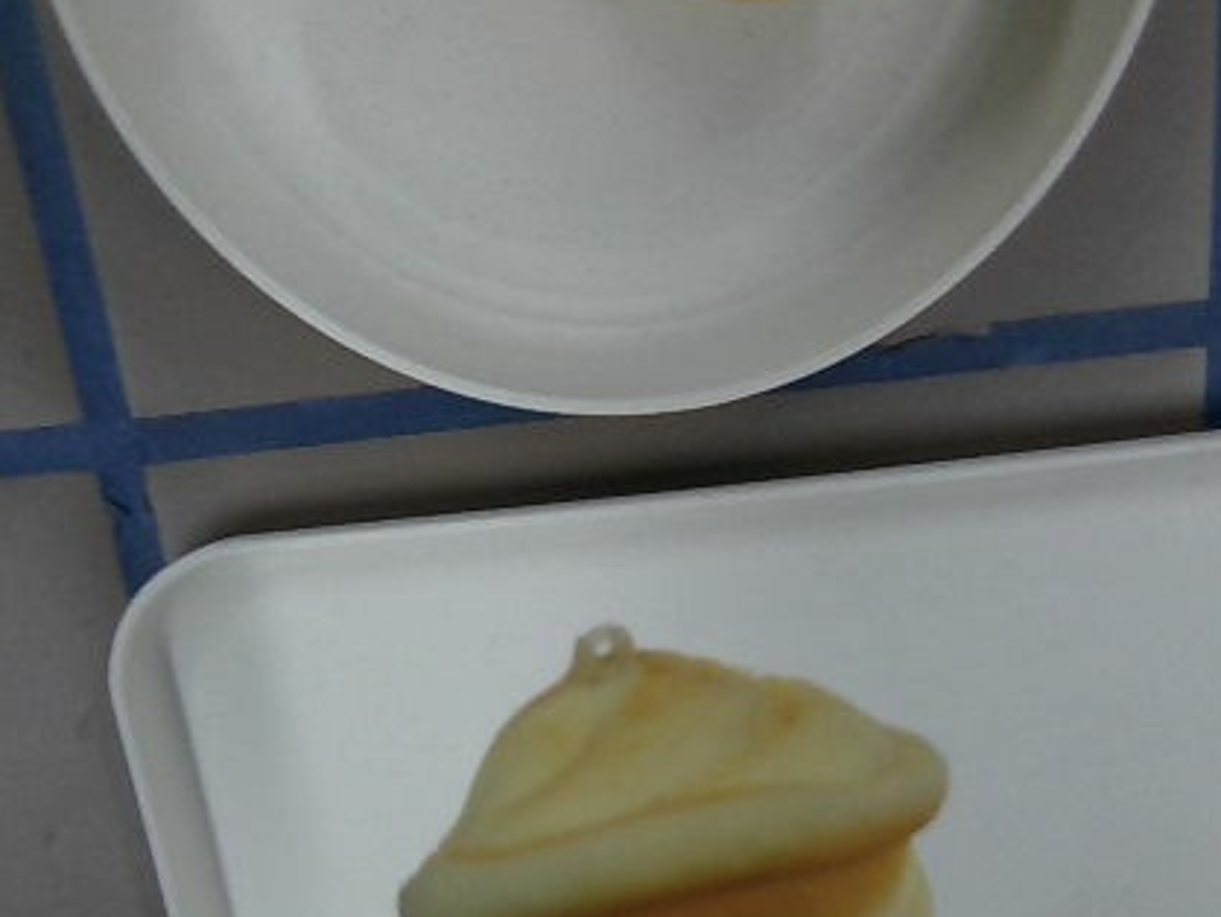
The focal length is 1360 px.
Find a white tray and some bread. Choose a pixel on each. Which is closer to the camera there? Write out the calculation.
White tray: pixel (1184, 658), depth ≈ 31.6 cm
Bread: pixel (679, 883), depth ≈ 12.7 cm
Compare the depths: 12.7 < 31.6
Closer: bread
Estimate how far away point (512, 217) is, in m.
0.269
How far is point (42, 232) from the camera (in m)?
0.271
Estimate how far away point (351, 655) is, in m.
0.305
